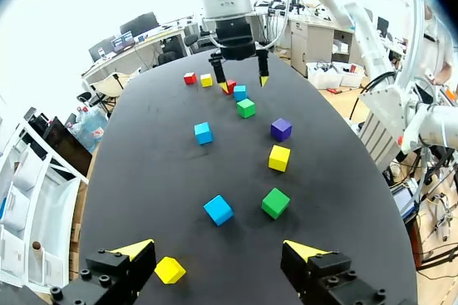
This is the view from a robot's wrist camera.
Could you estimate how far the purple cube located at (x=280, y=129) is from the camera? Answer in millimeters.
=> Roughly 308 millimeters
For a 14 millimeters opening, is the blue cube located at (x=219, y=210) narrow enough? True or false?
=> False
